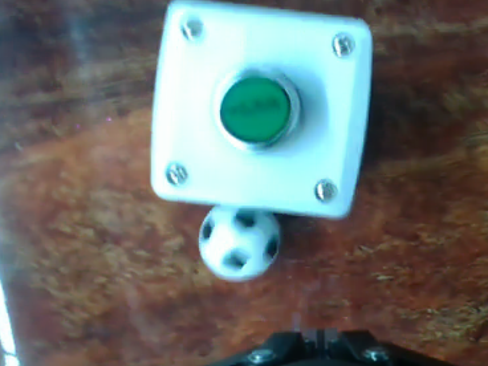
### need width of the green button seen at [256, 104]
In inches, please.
0.9

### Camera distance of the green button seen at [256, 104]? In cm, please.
19.7

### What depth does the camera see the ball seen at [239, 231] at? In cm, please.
24.5

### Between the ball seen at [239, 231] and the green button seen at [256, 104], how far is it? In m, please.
0.068

